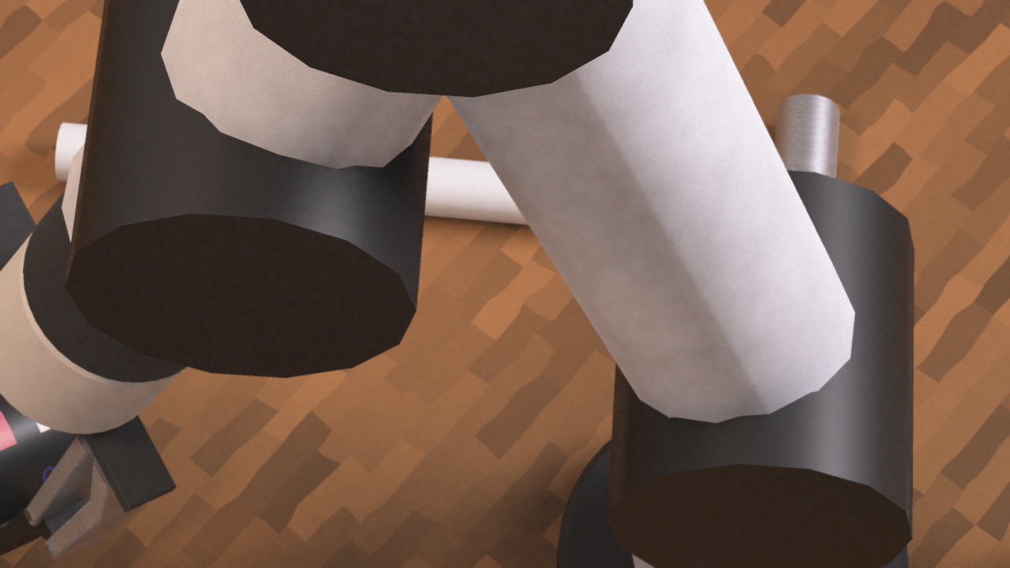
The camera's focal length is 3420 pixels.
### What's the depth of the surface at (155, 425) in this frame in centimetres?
142.0

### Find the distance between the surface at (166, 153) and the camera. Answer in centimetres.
100.5

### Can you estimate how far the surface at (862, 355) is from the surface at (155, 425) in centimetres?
36.1

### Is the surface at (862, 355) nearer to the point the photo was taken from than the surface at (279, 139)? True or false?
false

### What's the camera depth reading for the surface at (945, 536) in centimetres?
140.1

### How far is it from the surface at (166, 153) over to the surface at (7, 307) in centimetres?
18.6

